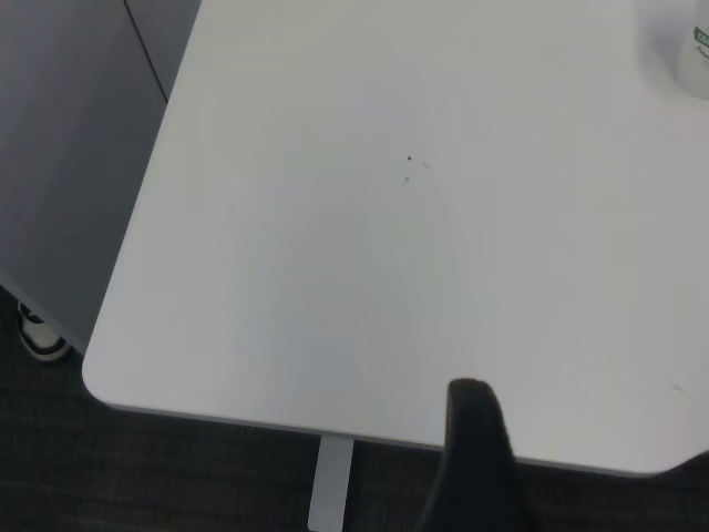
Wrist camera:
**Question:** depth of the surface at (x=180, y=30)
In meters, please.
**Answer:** 1.18

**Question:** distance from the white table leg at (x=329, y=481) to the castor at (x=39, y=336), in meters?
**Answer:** 0.68

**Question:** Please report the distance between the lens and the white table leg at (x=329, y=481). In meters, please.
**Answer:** 1.28

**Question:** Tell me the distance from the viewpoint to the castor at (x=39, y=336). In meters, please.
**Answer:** 1.42

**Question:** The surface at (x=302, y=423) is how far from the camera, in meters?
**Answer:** 0.47

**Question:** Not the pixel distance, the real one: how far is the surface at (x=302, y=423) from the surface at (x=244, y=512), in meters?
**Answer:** 0.90

